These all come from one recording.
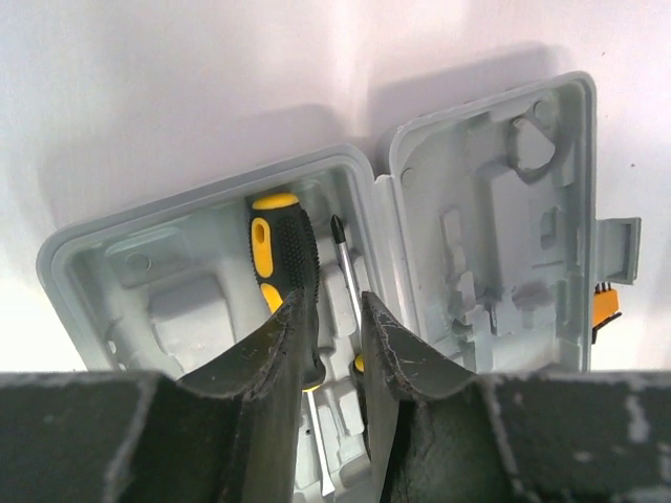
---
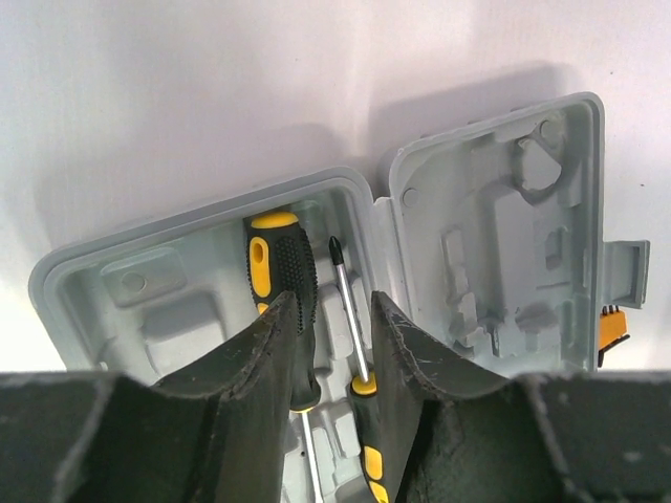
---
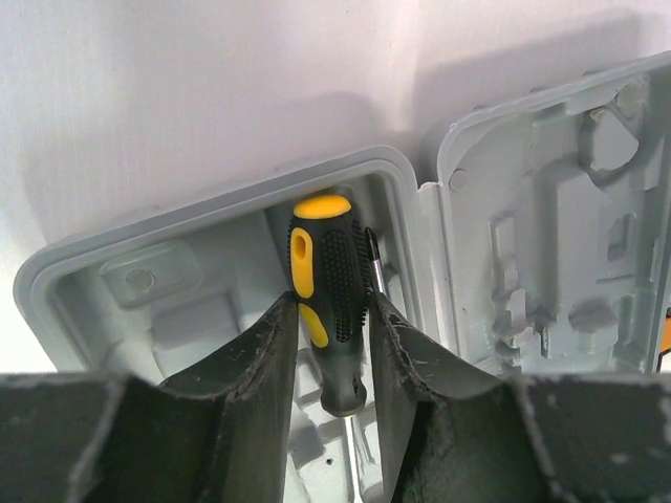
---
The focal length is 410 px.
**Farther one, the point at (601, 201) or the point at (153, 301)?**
point at (601, 201)

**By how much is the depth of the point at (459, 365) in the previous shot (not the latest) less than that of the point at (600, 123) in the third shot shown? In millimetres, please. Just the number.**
83

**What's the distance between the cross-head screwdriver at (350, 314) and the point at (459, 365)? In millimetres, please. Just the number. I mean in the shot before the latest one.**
99

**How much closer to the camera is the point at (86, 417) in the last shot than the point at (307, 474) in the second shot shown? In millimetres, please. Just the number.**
165

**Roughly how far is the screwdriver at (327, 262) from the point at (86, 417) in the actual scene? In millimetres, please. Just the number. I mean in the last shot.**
96

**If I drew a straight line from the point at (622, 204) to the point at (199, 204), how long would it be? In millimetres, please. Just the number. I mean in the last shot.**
188

